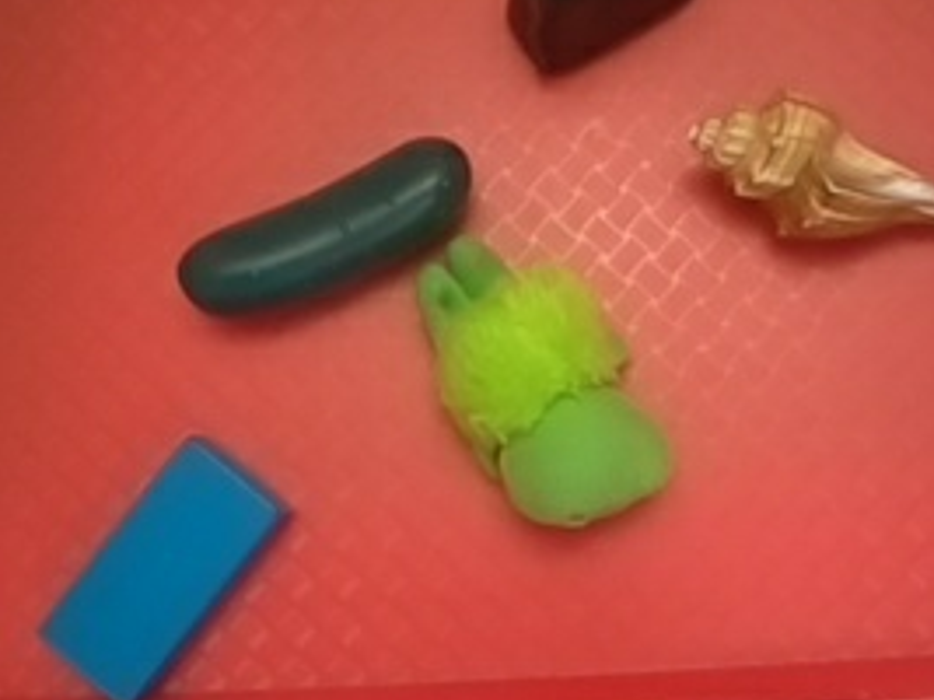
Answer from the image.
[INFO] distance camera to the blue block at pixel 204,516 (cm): 28.2
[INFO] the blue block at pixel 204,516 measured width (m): 0.031
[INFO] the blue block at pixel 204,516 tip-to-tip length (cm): 6.4
